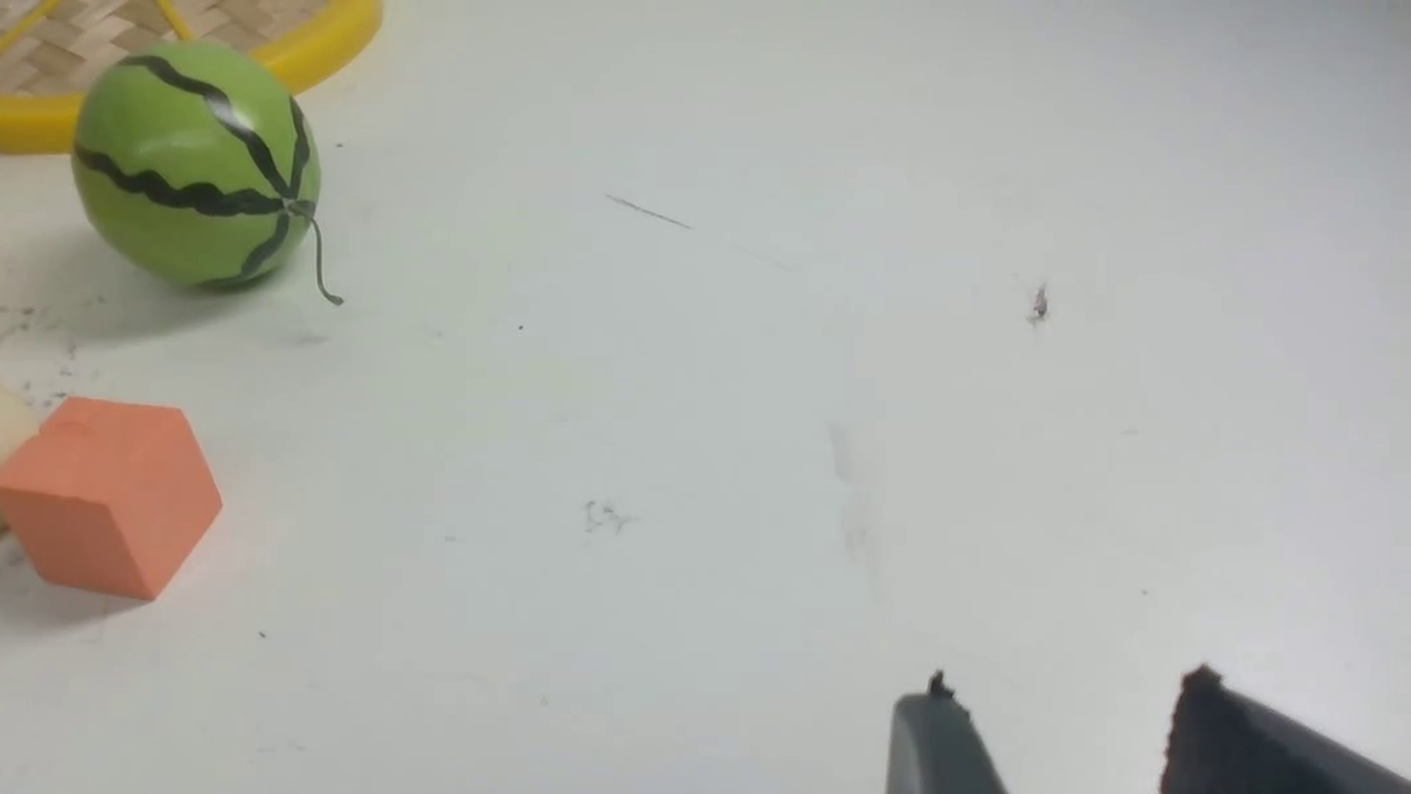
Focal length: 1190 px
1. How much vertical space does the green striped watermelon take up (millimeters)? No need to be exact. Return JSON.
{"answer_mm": 75}
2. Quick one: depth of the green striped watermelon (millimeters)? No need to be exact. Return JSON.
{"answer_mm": 364}
